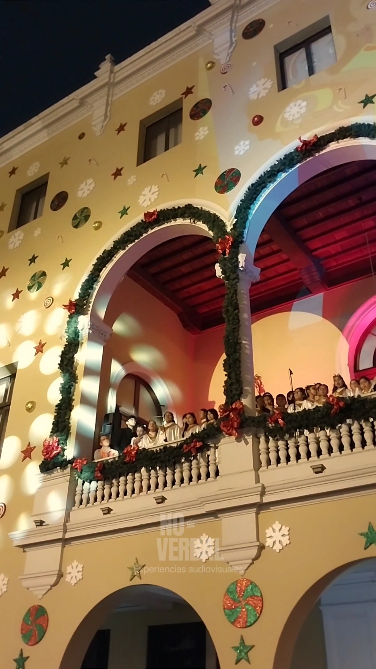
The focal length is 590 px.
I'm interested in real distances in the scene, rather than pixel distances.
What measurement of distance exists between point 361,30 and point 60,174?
567cm

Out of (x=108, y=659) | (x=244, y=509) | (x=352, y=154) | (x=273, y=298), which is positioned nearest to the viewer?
(x=244, y=509)

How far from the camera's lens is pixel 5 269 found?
423 inches

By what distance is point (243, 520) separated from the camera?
20.5 feet

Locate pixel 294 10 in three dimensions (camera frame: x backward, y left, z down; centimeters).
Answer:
(-904, -163, -496)

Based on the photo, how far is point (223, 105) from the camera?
910 cm

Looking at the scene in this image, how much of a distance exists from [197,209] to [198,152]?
118cm

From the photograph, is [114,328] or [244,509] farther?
[114,328]

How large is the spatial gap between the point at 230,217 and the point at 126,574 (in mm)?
4698

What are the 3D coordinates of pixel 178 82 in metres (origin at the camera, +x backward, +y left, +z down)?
(-10.06, 0.16, -4.29)

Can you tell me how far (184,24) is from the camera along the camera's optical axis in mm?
10047

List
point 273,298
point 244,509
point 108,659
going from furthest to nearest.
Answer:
point 273,298
point 108,659
point 244,509

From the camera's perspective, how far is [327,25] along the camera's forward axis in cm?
868

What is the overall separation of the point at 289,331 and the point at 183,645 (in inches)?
226

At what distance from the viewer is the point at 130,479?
731cm

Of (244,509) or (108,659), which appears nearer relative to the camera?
(244,509)

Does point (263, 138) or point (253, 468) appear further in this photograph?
point (263, 138)

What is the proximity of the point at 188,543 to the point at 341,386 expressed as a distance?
2599 millimetres

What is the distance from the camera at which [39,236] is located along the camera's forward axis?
10.5 m

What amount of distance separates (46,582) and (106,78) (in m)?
8.65

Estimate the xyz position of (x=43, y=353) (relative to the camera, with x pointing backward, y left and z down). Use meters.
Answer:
(-9.21, 2.25, 0.30)

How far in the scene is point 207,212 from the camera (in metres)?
8.20

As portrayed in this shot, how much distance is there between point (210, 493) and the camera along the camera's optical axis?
6484mm
